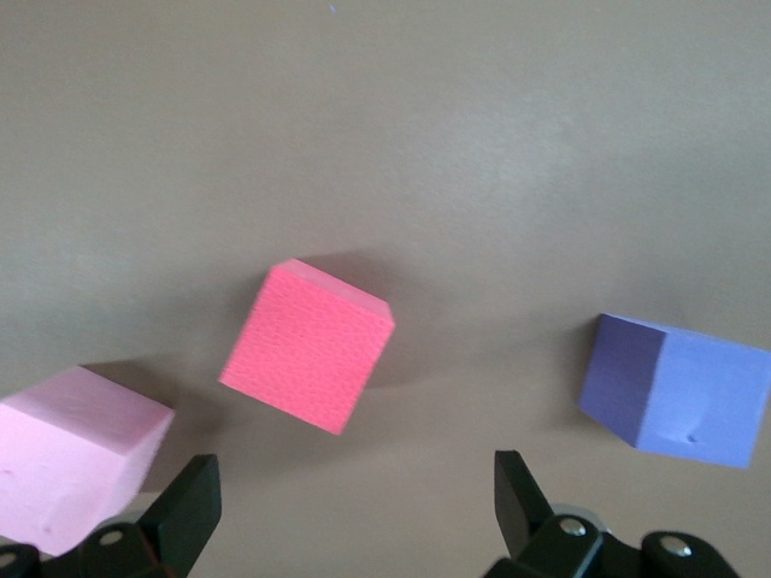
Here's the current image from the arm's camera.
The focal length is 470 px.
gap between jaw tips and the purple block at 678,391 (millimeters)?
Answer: Roughly 166 millimeters.
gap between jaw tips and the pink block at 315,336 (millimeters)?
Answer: Roughly 65 millimeters.
